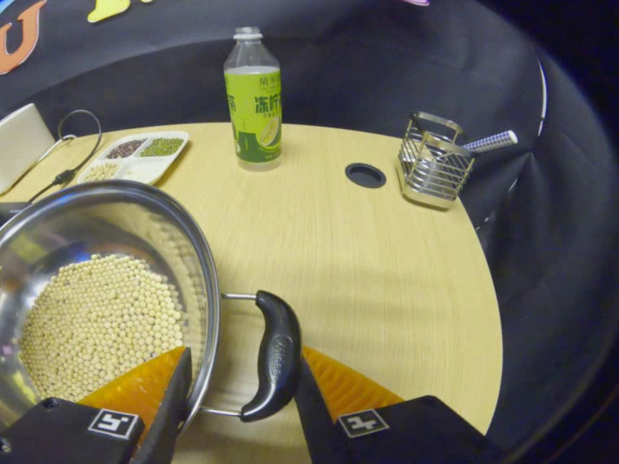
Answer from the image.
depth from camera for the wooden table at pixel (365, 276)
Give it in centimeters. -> 24.0 centimeters
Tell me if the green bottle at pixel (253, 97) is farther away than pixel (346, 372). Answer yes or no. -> yes
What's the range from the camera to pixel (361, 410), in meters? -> 0.077 meters
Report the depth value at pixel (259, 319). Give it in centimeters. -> 19.9 centimeters
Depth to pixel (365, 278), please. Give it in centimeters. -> 23.9 centimeters
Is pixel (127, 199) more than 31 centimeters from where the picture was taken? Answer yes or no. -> no
